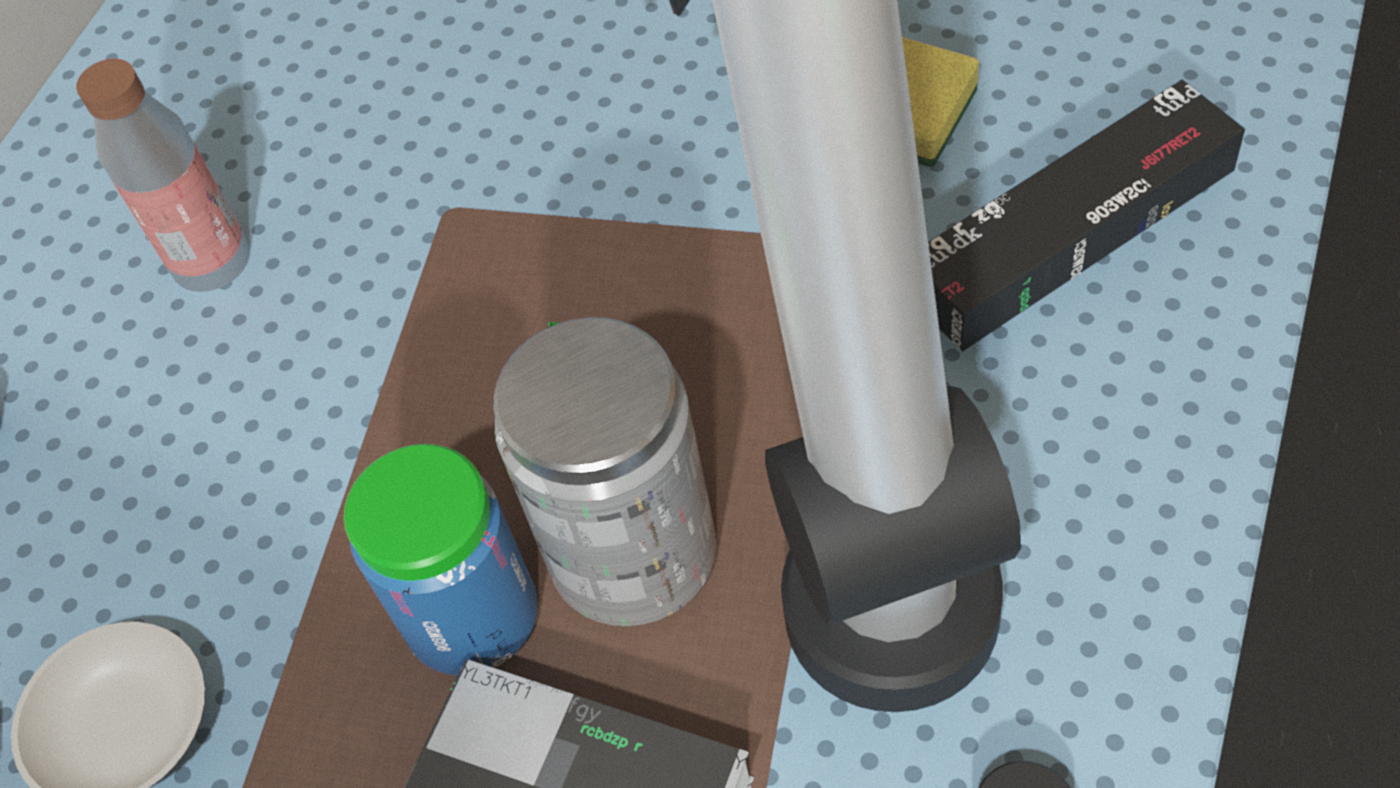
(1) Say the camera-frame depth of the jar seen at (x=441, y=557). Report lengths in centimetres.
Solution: 68.0 cm.
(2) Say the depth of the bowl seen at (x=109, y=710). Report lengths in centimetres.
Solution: 77.8 cm.
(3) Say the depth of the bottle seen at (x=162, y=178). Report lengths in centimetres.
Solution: 84.2 cm.
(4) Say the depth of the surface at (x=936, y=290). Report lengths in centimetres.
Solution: 82.7 cm.
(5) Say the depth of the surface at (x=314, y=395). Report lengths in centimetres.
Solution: 87.2 cm.
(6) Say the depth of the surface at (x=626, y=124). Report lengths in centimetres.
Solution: 95.4 cm.
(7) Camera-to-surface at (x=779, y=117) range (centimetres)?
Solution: 52.3 cm.
